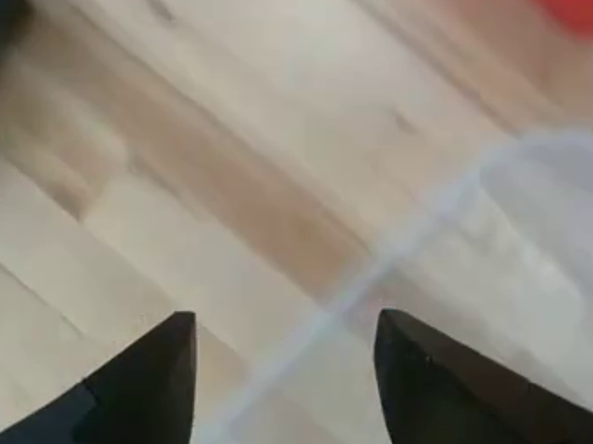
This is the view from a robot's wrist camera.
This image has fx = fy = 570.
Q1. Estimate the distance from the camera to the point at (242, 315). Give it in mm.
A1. 270 mm

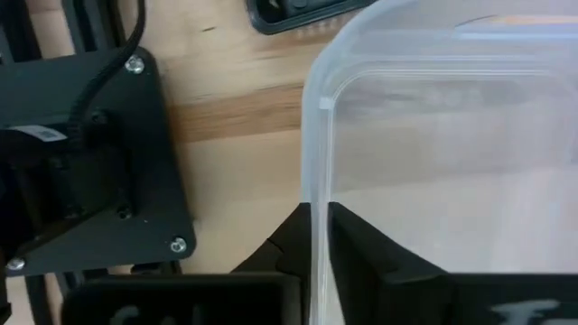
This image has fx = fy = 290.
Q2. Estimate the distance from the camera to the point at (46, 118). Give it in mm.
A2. 162 mm

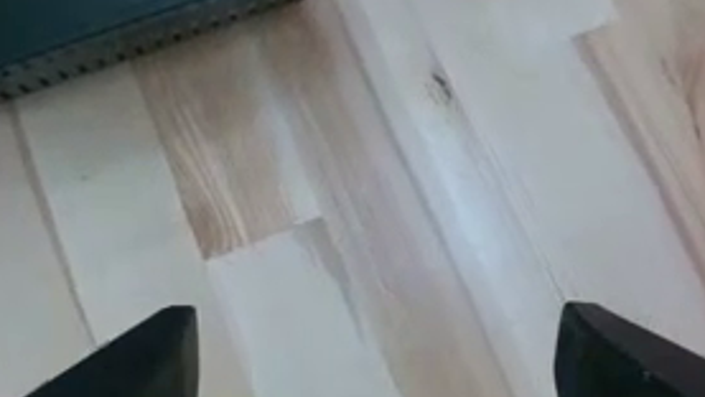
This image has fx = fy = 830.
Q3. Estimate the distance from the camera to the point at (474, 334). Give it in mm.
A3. 283 mm

